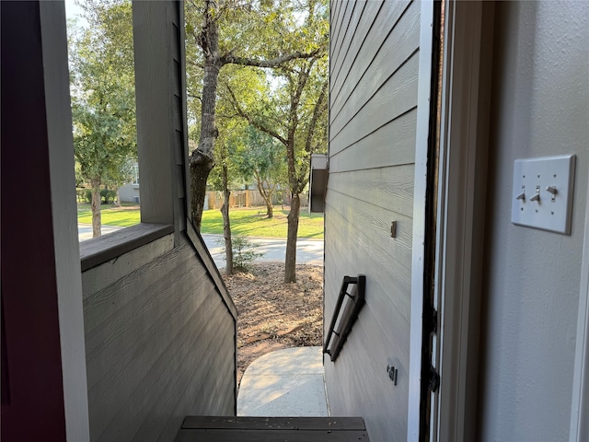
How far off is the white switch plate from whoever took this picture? 75.4 centimeters
